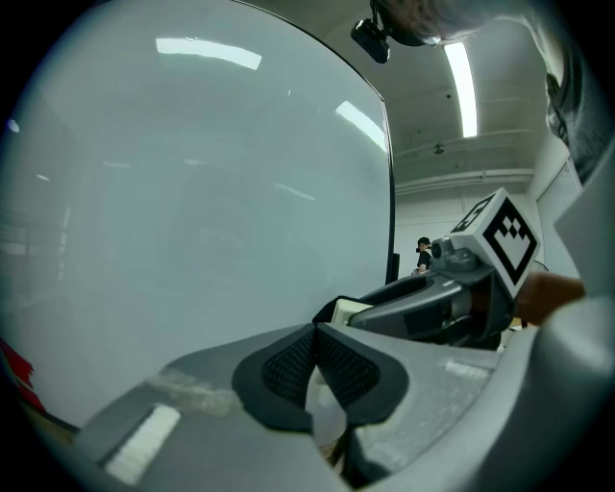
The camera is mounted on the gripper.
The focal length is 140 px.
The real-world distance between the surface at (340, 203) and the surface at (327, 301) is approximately 14 cm.
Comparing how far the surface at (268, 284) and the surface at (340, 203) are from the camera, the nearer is the surface at (268, 284).
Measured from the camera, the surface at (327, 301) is 19 cm away.
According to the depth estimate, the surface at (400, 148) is 213 cm from the camera.
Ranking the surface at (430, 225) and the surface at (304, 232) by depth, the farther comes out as the surface at (430, 225).
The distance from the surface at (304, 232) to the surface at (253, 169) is 9 cm.
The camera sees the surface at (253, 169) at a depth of 13 cm.
